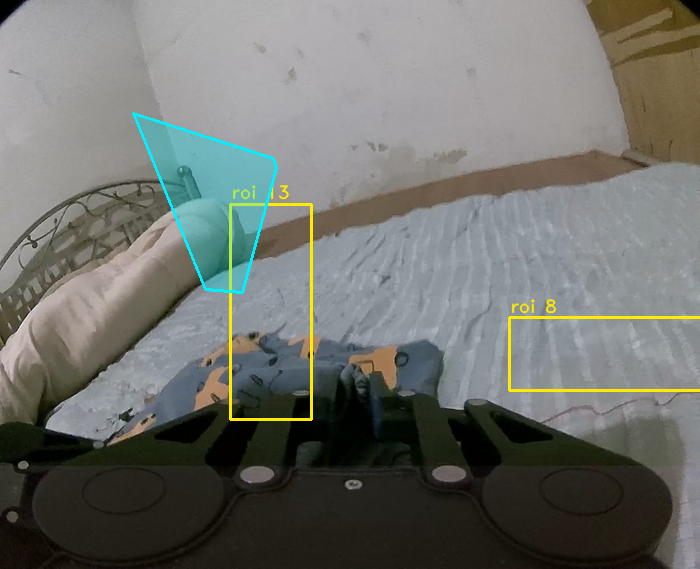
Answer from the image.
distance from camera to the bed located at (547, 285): 9 inches
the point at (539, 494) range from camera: 2 inches
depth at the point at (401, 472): 2 inches
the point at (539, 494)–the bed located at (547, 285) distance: 9 inches
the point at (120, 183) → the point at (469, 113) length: 67 inches
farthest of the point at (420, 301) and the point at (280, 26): The point at (280, 26)
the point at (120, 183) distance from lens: 52 inches
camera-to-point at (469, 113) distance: 42 inches
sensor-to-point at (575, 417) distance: 5 inches
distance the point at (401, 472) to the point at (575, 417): 5 inches
